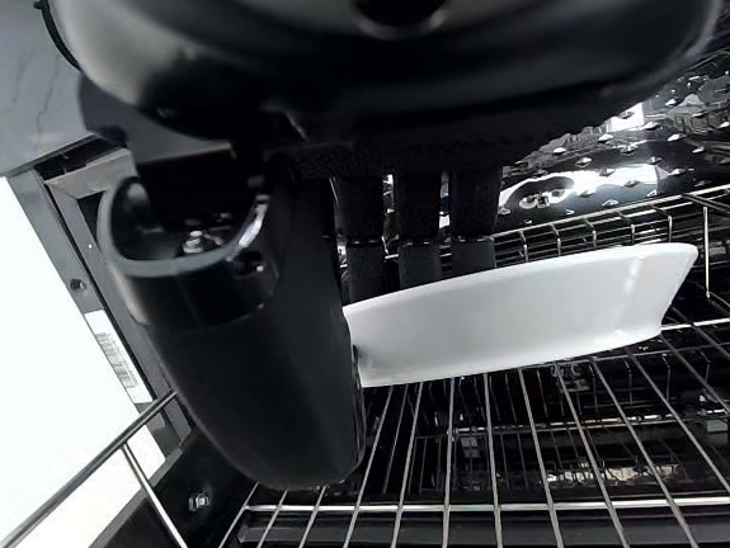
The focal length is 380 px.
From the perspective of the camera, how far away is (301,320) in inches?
2.78

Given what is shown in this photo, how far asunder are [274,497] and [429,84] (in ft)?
0.791

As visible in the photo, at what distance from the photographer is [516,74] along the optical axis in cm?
4.6

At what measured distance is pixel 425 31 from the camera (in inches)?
1.65

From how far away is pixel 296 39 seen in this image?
4.3 centimetres

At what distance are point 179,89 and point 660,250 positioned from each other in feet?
0.399

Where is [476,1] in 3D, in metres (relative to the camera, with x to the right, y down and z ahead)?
(0.012, -0.029, 0.041)

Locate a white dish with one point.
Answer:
(523, 315)

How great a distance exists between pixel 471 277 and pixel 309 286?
0.058 meters

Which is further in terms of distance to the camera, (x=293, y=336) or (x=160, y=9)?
(x=293, y=336)

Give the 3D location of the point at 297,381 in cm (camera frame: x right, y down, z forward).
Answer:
(-1.3, 2.1, 7.6)

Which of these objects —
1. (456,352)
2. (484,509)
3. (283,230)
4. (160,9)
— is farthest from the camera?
(484,509)

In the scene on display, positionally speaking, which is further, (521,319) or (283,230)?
(521,319)

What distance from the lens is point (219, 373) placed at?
6.7 cm

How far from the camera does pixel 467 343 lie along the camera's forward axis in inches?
4.68

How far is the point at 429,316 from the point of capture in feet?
0.382

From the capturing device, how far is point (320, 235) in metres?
0.076
